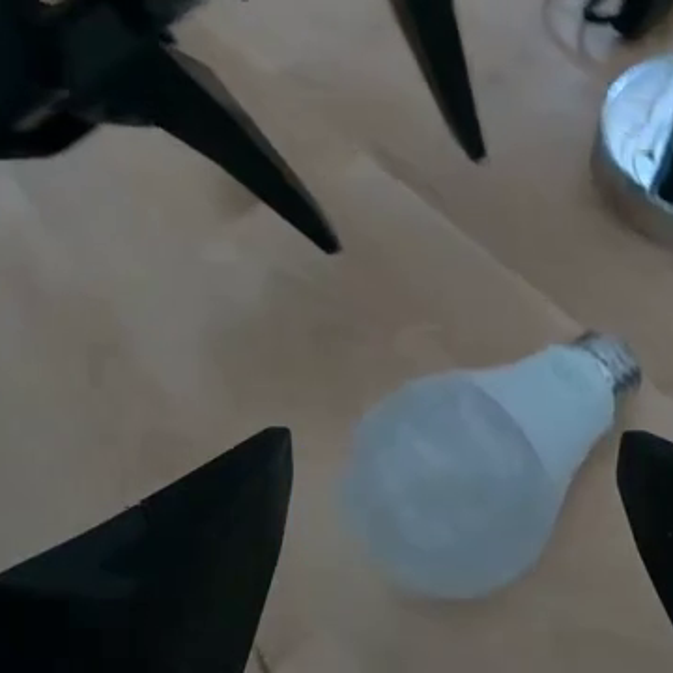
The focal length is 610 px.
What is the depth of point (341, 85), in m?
0.30
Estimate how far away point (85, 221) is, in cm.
27.6
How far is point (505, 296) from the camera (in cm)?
22.9
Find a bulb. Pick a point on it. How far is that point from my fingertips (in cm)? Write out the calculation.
Where the fingertips would meet: at (460, 442), depth ≈ 10.9 cm
Bulb: at (475, 440), depth ≈ 14.6 cm
Ahead = object depth - fingertip depth = 14.6 - 10.9 = 3.7 cm
Right of the fingertips ≈ 0.7 cm
Down from the fingertips ≈ 0.6 cm
Total distance = sqrt(ahead^2 + right^2 + down^2) = sqrt(3.7^2 + 0.7^2 + 0.6^2) = 3.8 cm
